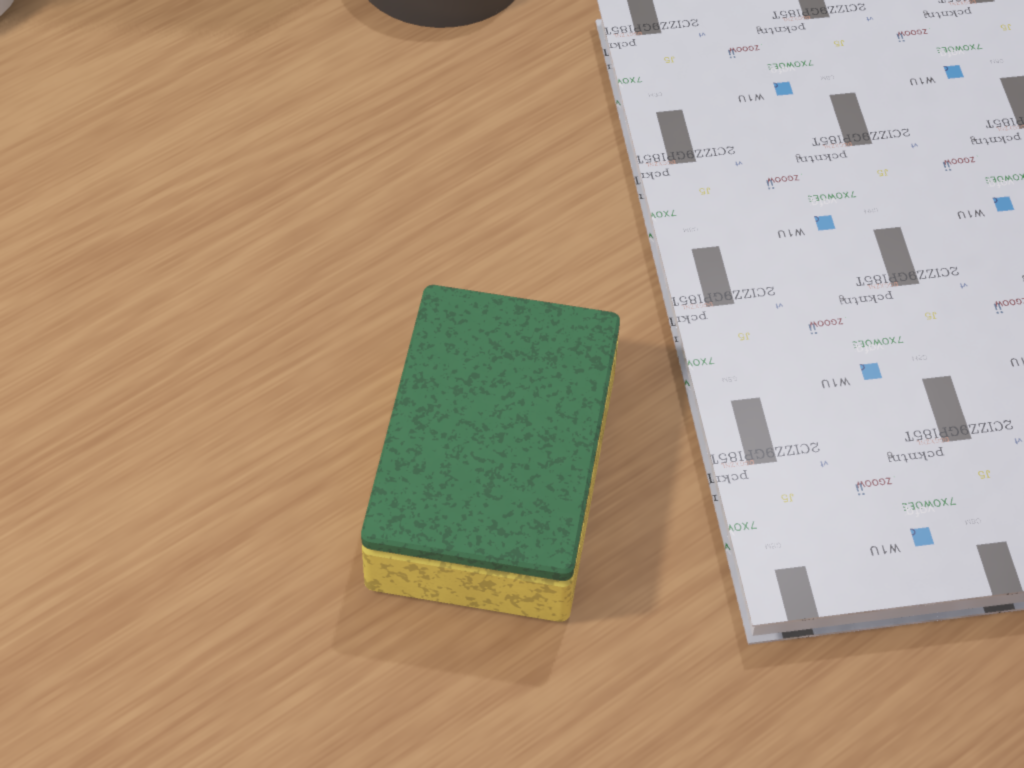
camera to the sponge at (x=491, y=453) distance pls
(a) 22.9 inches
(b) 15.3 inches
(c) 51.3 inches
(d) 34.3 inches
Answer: (a)
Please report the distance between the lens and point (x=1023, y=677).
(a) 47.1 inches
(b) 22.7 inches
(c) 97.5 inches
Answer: (b)
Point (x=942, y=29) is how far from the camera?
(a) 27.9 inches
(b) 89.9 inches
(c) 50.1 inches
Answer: (a)
